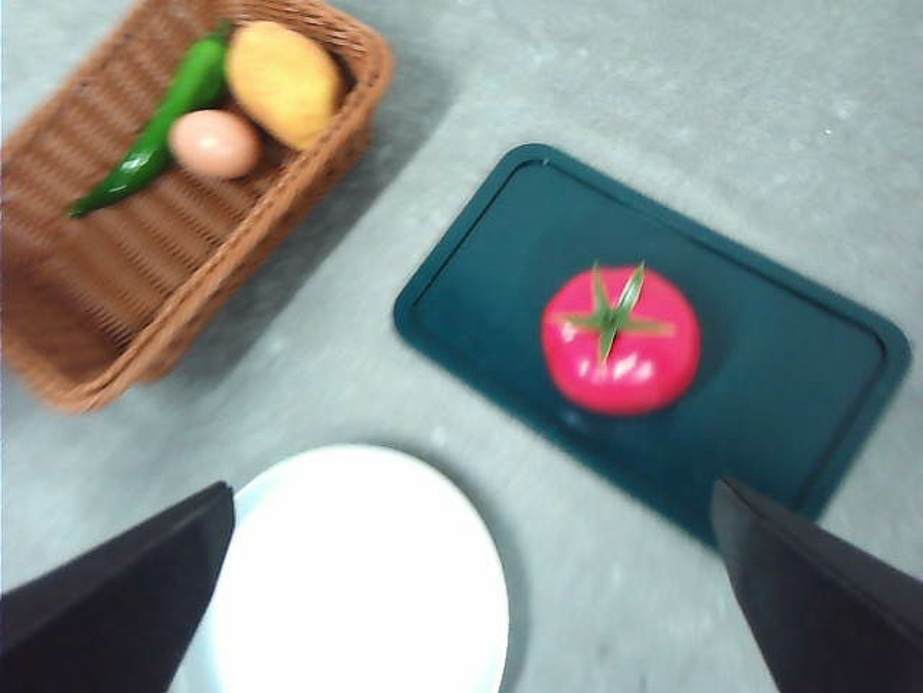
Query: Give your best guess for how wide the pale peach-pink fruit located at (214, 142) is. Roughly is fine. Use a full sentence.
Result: The breadth of the pale peach-pink fruit located at (214, 142) is about 57 millimetres.
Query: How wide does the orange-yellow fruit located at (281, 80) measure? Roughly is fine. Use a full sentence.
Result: A grasp on the orange-yellow fruit located at (281, 80) requires a jaw opening of about 79 millimetres.
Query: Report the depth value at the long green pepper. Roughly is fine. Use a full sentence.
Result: In this image, the depth of the long green pepper is roughly 429 millimetres.
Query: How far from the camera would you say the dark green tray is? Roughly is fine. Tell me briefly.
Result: The dark green tray sits 360 millimetres from the camera.
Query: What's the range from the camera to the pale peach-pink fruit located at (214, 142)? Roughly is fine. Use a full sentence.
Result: The depth of the pale peach-pink fruit located at (214, 142) is 409 millimetres.
